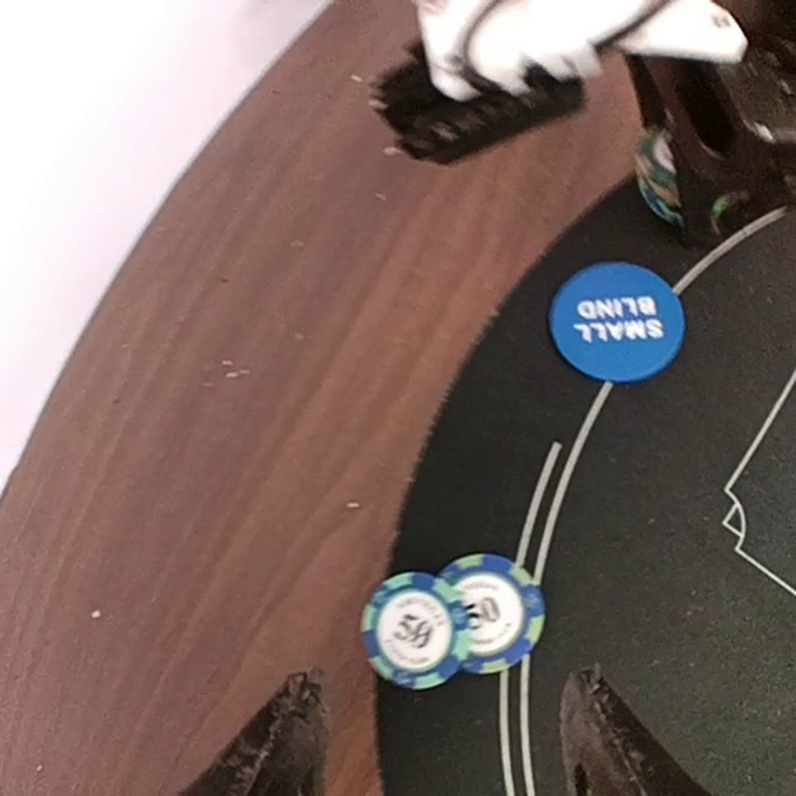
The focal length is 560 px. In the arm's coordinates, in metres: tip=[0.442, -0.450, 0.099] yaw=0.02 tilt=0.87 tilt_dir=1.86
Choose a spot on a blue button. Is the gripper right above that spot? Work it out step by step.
Blue button: pixel (616, 319)
Where the gripper would land: (525, 671)
Gap right in the picture: about 0.040 m
Gap up in the picture: about 0.119 m
Picture right, in the arm's axes = (cos(yaw), sin(yaw)) = (cos(0.02), sin(0.02)) = (1.000, 0.020)
Picture up, in the arm's axes = (-sin(yaw), cos(yaw)) = (-0.020, 1.000)
Move = gap right * picture right + gap up * picture up = 0.040 * (1.000, 0.020) + 0.119 * (-0.020, 1.000) = (0.038, 0.120) m
New position = tip + move = (0.442, -0.450) + (0.038, 0.120) = (0.480, -0.330) m
Distance to move = sqrt(0.038^2 + 0.120^2) = 0.126 m
Lined up (within 0.02 m)? 0.126 >= 0.02, so no
